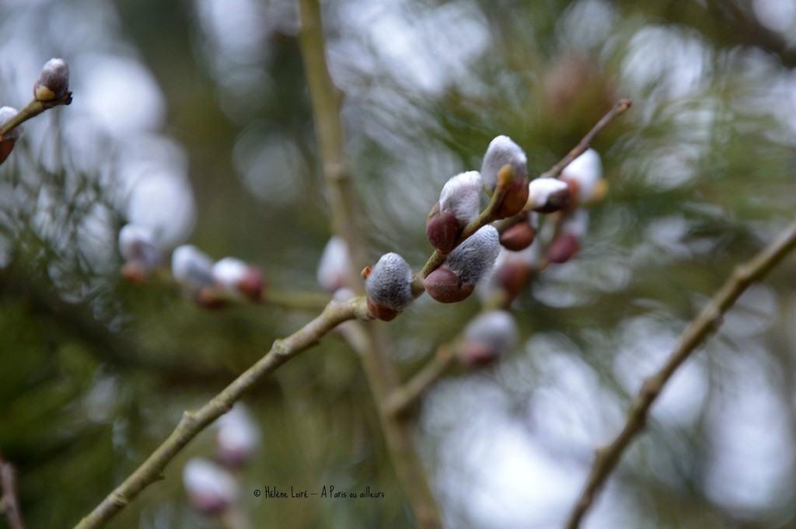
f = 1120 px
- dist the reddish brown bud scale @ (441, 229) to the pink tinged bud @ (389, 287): 1 centimeter
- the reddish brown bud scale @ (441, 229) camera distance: 14 centimeters
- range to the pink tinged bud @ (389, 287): 14 centimeters
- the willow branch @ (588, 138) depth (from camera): 15 centimeters
